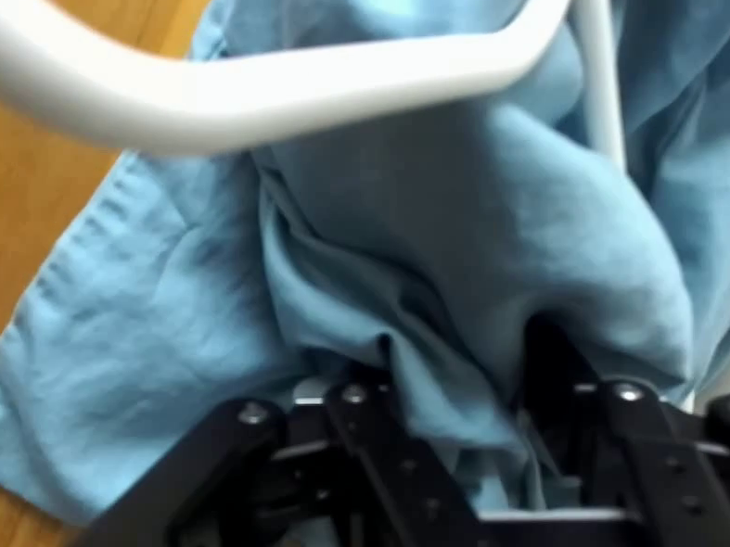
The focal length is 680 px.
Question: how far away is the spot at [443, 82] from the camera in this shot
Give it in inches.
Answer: 3.4 in.

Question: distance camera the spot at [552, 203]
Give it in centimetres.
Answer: 10.8 cm.

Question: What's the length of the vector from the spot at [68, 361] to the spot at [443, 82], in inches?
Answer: 3.8 in.

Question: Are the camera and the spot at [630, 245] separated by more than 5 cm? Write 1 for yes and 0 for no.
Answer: 1

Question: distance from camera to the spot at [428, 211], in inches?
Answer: 4.4 in.

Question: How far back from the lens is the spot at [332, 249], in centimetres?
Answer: 12.4 cm.

